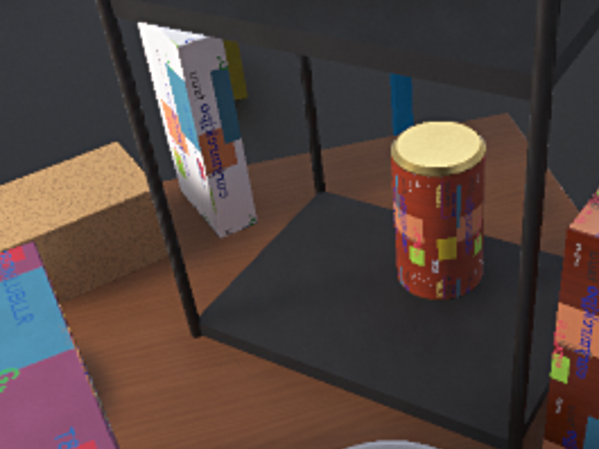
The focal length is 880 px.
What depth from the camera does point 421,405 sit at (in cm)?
58.9

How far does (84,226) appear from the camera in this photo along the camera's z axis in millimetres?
715

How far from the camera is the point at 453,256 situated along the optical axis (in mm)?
637

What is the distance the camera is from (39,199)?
0.74m

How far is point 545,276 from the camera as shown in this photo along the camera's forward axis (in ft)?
2.22

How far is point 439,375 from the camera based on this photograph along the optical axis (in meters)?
0.61

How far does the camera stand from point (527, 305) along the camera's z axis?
47.4 centimetres
